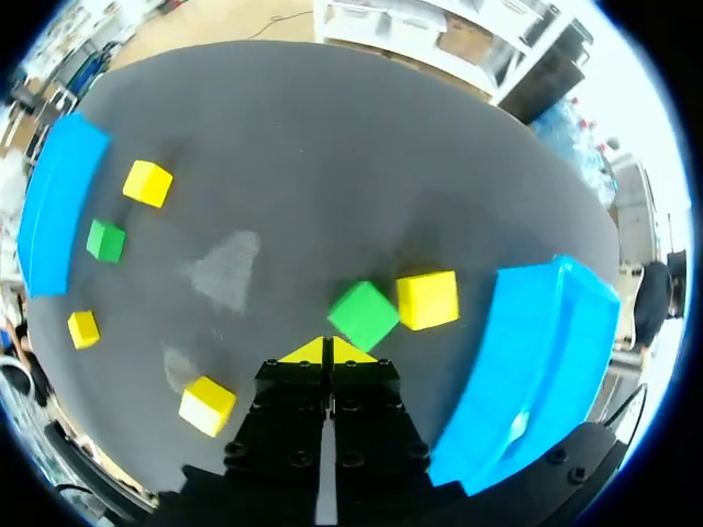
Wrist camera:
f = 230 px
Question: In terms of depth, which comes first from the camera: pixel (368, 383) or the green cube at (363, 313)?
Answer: pixel (368, 383)

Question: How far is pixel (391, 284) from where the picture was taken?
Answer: 15.1 cm

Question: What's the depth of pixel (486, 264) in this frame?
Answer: 15.3 cm

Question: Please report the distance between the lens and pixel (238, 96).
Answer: 16.3 cm

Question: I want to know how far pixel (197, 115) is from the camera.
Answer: 16.1 cm

